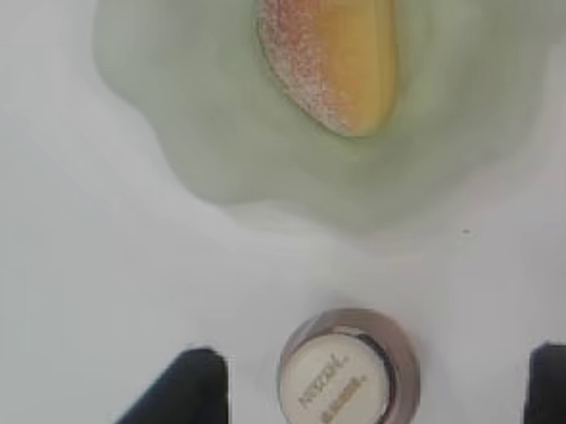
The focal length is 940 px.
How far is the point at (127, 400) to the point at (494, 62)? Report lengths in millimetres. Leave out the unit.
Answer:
235
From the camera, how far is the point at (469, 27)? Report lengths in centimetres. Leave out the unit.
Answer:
46
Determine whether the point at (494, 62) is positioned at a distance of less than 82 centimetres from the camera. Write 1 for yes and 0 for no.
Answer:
1
